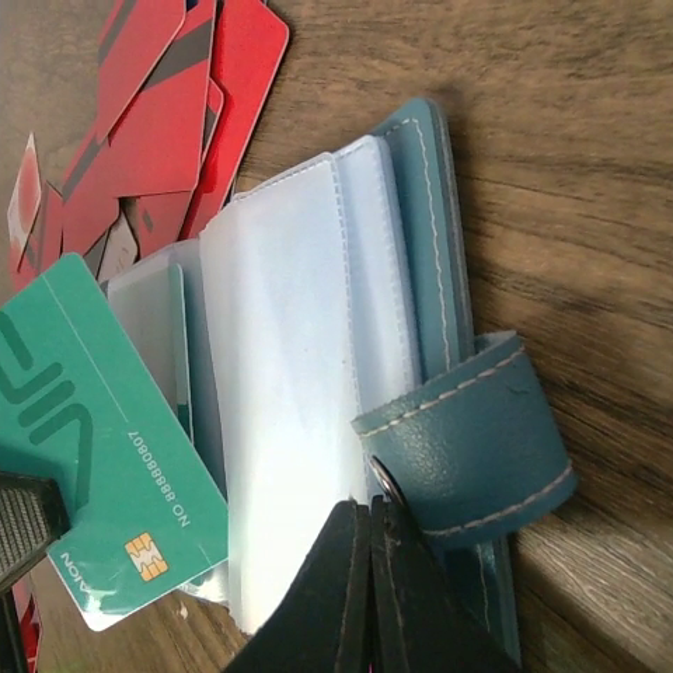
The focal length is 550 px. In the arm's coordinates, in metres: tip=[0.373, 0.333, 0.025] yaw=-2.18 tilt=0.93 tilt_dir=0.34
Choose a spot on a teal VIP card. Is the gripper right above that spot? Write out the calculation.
Teal VIP card: at (62, 400)
Spot straight below the gripper: (410, 522)
Error right in the picture ≈ -0.083 m
Error up in the picture ≈ 0.020 m
Picture right, in the arm's axes = (cos(yaw), sin(yaw)) = (cos(-2.18), sin(-2.18)) = (-0.572, -0.820)
Picture up, in the arm's axes = (-sin(yaw), cos(yaw)) = (0.820, -0.572)
Move = error right × picture right + error up × picture up = -0.083 × (-0.572, -0.820) + 0.020 × (0.820, -0.572) = (0.064, 0.057) m
New position = tip + move = (0.373, 0.333) + (0.064, 0.057) = (0.437, 0.390) m
Length of the move = √(0.064² + 0.057²) = 0.086 m
Lined up (within 0.02 m)? 0.086 ≥ 0.02, so no
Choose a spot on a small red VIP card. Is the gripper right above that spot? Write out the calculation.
Small red VIP card: at (248, 35)
Spot straight below the gripper: (410, 522)
Error right in the picture ≈ -0.051 m
Error up in the picture ≈ 0.115 m
Picture right, in the arm's axes = (cos(yaw), sin(yaw)) = (cos(-2.18), sin(-2.18)) = (-0.572, -0.820)
Picture up, in the arm's axes = (-sin(yaw), cos(yaw)) = (0.820, -0.572)
Move = error right × picture right + error up × picture up = -0.051 × (-0.572, -0.820) + 0.115 × (0.820, -0.572) = (0.123, -0.024) m
New position = tip + move = (0.373, 0.333) + (0.123, -0.024) = (0.496, 0.309) m
Length of the move = √(0.123² + (-0.024)²) = 0.125 m
Lined up (within 0.02 m)? 0.125 ≥ 0.02, so no
